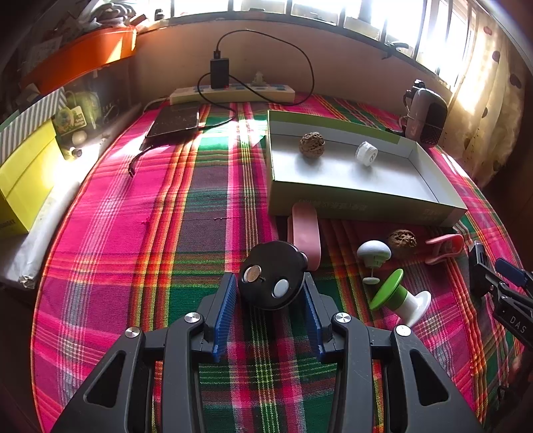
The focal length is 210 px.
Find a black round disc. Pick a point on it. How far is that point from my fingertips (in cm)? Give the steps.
Where the fingertips would meet: pixel (266, 279), depth ≈ 13.1 cm
Black round disc: pixel (278, 259), depth ≈ 11.3 cm
Ahead = object depth - fingertip depth = 11.3 - 13.1 = -1.8 cm
Right of the fingertips ≈ 0.7 cm
Down from the fingertips ≈ -1.6 cm
Straight-line distance = √(ahead² + right² + down²) = √((-1.8)² + 0.7² + (-1.6)²) = 2.5 cm
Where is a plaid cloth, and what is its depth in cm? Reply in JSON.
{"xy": [139, 248], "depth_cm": 13.5}
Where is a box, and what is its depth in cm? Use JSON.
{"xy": [404, 187], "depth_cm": 21.5}
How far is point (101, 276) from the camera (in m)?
0.116
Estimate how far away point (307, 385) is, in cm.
9.0
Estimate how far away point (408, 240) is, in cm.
13.1
